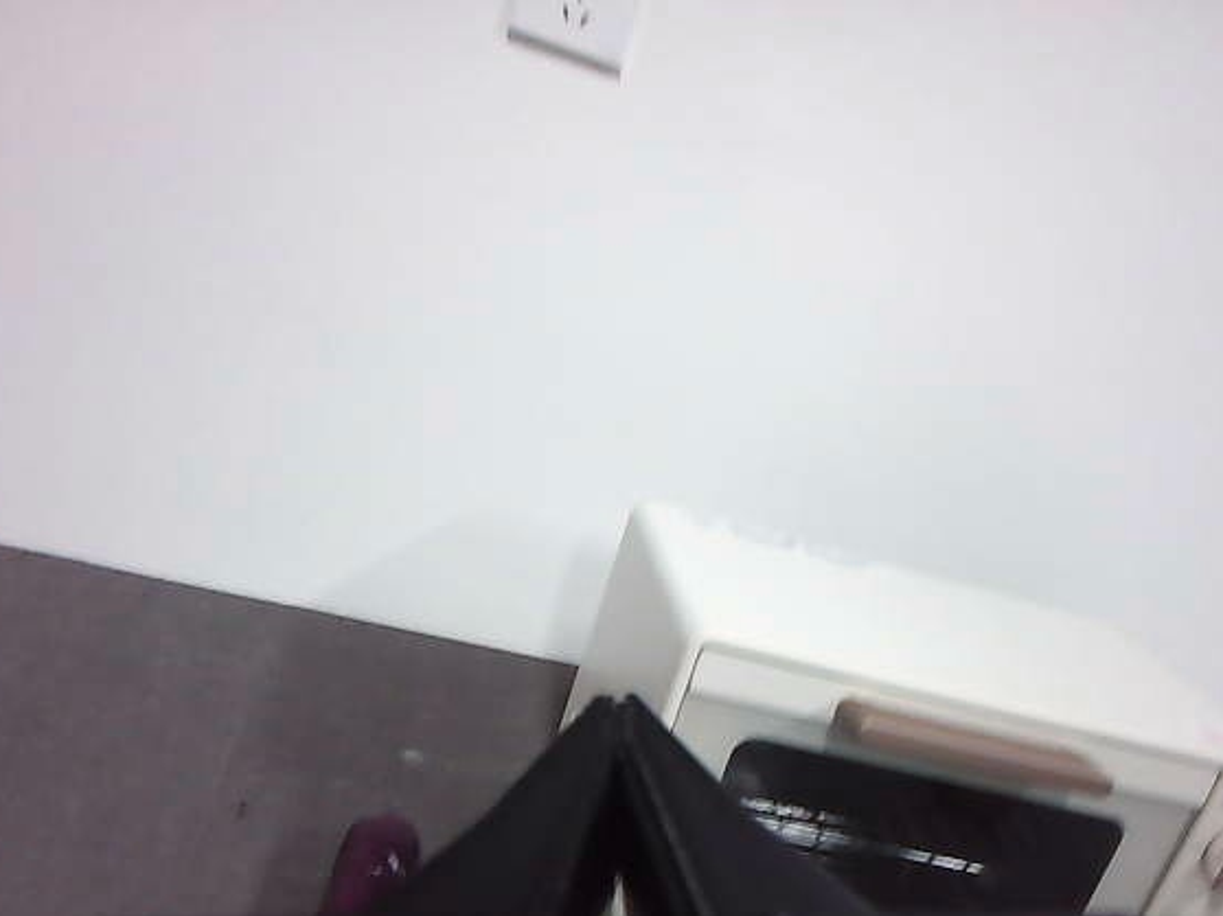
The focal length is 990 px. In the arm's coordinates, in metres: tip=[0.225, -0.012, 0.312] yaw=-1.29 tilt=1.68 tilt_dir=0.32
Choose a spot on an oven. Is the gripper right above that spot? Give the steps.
Oven: at (928, 757)
Going straight down, the gripper lands: below the picture
Gap right in the picture ≈ 0.182 m
Gap up in the picture ≈ 0.307 m
Picture right, in the arm's axes = (cos(yaw), sin(yaw)) = (cos(-1.29), sin(-1.29)) = (0.277, -0.961)
Picture up, in the arm's axes = (-sin(yaw), cos(yaw)) = (0.961, 0.277)
Move = gap right · picture right + gap up · picture up = 0.182 · (0.277, -0.961) + 0.307 · (0.961, 0.277) = (0.345, -0.090) m
New position = tip + move = (0.225, -0.012) + (0.345, -0.090) = (0.570, -0.102) m
Distance to move = √(0.345² + (-0.090)²) = 0.357 m
Lined up (within 0.02 m)? 0.357 ≥ 0.02, so no
